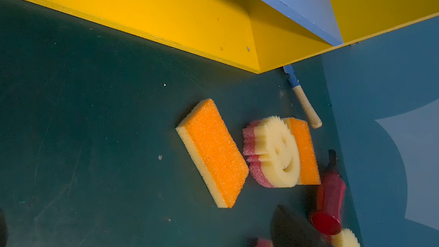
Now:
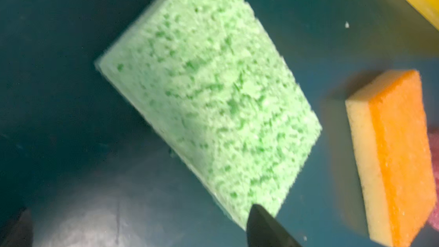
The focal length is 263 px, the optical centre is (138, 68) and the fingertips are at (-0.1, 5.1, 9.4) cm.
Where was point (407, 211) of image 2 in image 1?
[227, 181]
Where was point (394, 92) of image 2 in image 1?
[197, 115]
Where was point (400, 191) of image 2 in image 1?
[218, 171]
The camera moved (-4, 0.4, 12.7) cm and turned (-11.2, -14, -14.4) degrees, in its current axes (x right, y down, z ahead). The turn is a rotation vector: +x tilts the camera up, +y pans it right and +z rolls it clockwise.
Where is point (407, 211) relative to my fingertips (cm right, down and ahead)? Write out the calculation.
In image 1: (227, 181)
Lens distortion: small
Corrected for the turn = (227, 181) rotated by (11.2, 14, 14.4) degrees = (269, 160)
Shift in x = 269 - 407 = -138 px
Pixels from centre = 269 - 138 = 131 px
Depth = (focal length * move right - pixels from centre * move ahead) / shift = (263 * (-4) - 131 * 12.7) / (-138) = (-1052 - 1663.7) / (-138) = -2715.7 / (-138) = 19.7 cm
Right of the camera ≈ 20.3 cm
Down from the camera ≈ 9.8 cm
From the fingertips = (right, down, depth) - fingertips = (20.3, 9.8, 19.7) - (-0.1, 5.1, 9.4) = (20.4, 4.7, 10.3) cm
Between the fingers? no
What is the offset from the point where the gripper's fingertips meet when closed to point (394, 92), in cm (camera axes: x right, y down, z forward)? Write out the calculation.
In image 1: (197, 115)
Lens distortion: small
Corrected for the turn = (197, 115) rotated by (11.2, 14, 14.4) degrees = (259, 88)
Shift in x = 259 - 394 = -135 px
Pixels from centre = 259 - 138 = 121 px
Depth = (focal length * move right - pixels from centre * move ahead) / shift = (263 * (-4) - 121 * 12.7) / (-135) = (-1052 - 1536.7) / (-135) = -2588.7 / (-135) = 19.2 cm
Right of the camera ≈ 18.7 cm
Down from the camera ≈ 1.5 cm
From the fingertips = (right, down, depth) - fingertips = (18.7, 1.5, 19.2) - (-0.1, 5.1, 9.4) = (18.8, -3.6, 9.8) cm
Between the fingers? no
